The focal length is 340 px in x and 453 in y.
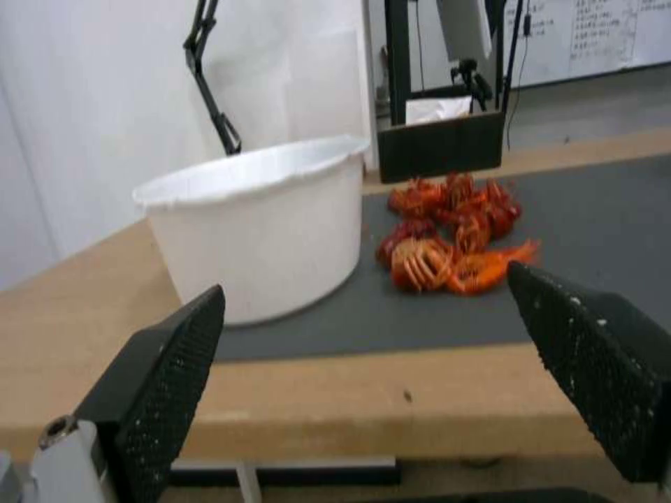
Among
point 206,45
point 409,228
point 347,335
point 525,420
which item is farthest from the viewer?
point 206,45

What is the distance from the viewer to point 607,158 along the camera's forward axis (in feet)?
1.896

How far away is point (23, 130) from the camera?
872 mm

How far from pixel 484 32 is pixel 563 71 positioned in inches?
73.78

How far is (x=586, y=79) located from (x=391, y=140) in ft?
9.219

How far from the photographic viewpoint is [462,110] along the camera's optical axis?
653 millimetres

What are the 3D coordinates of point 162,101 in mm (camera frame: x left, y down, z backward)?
(404, -266, -801)

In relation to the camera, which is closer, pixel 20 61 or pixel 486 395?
pixel 486 395

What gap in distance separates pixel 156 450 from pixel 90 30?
0.965 metres

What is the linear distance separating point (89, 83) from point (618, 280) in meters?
1.029

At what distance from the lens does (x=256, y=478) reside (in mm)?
1111

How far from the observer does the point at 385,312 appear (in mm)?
282

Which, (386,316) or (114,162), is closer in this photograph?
(386,316)

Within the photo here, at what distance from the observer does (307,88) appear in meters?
0.746

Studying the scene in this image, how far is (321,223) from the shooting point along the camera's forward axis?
0.921 feet

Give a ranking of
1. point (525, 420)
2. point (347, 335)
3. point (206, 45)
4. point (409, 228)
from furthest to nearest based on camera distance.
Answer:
point (206, 45)
point (409, 228)
point (347, 335)
point (525, 420)

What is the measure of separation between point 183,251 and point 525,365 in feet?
0.849

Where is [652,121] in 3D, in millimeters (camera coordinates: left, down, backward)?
(-2510, -761, -2642)

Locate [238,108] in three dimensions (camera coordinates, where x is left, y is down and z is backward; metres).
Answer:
(0.220, -0.250, -0.791)

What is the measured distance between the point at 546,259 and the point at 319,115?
0.553 m

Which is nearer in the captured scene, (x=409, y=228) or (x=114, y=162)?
(x=409, y=228)

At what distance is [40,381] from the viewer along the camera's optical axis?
28.9 cm

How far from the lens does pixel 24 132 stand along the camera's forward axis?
87.3cm
